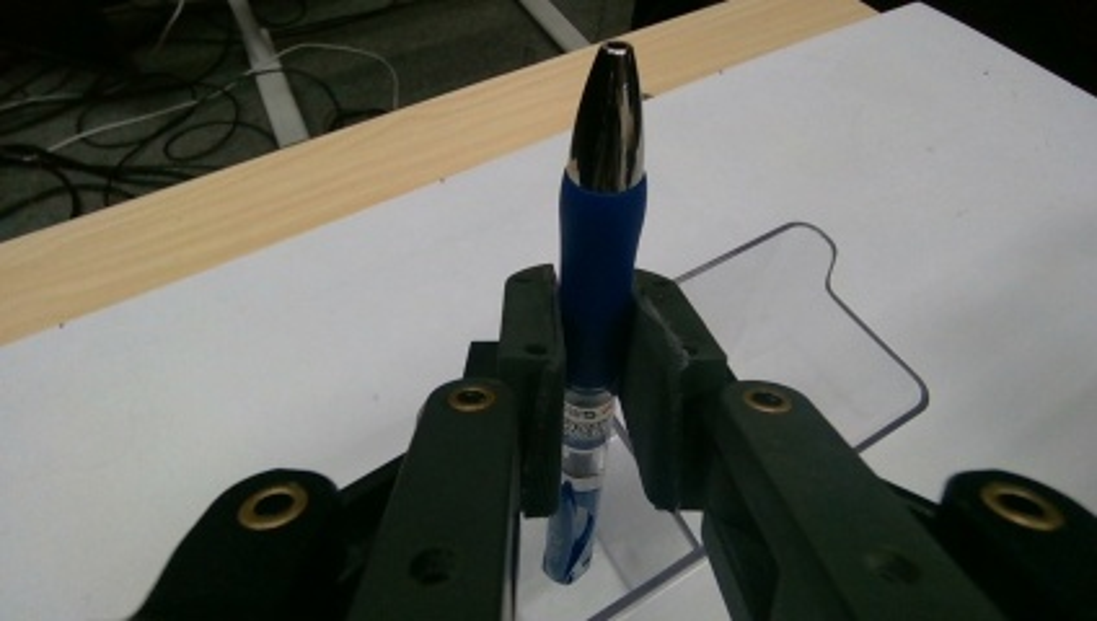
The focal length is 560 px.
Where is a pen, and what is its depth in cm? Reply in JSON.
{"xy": [604, 187], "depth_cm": 8.6}
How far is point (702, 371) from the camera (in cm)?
8.2
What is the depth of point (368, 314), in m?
0.271
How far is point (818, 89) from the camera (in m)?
0.364
